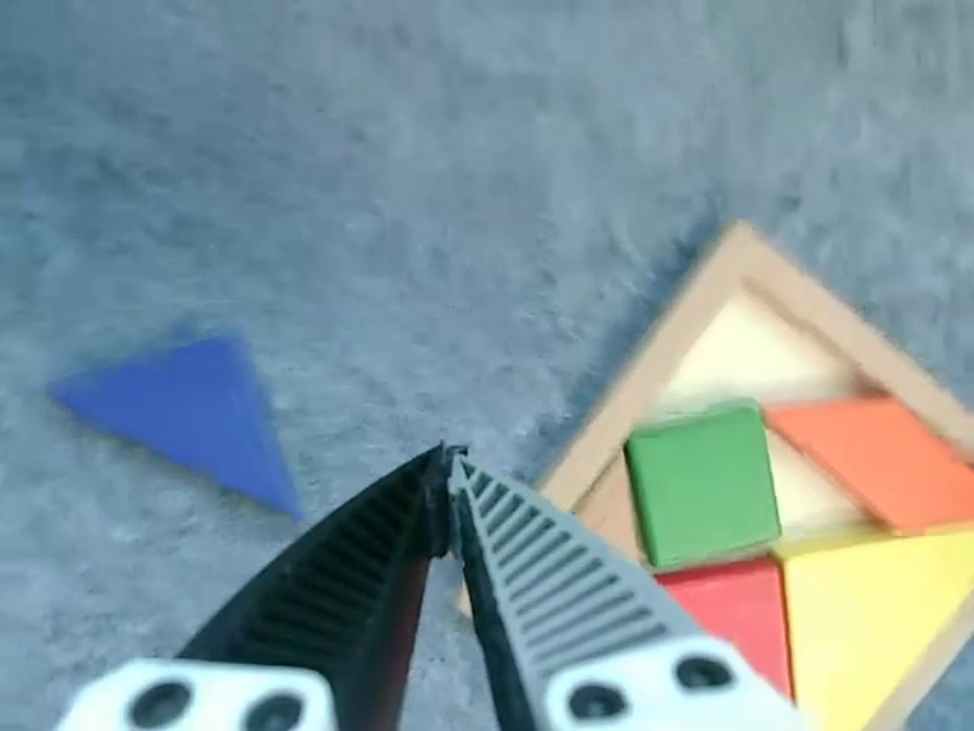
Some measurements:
Q: Locate the darker blue triangle first; is the green square on its left or right side in the image?
A: right
Q: Is the green square small enough across to fit between gripper fingers set to 90mm?
A: Yes.
